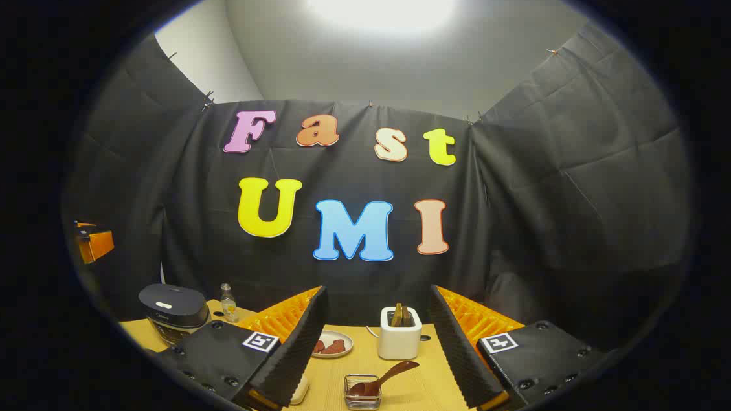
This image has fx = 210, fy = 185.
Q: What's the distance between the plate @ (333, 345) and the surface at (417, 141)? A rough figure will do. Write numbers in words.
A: One thousand two hundred forty-six millimetres.
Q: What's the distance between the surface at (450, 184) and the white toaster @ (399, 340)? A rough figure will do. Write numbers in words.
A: Nine hundred twenty-seven millimetres.
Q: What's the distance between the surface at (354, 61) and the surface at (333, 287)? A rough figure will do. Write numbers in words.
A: Two thousand eight hundred seven millimetres.
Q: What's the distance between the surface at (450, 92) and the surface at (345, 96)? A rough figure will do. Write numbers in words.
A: One thousand five hundred seventy millimetres.
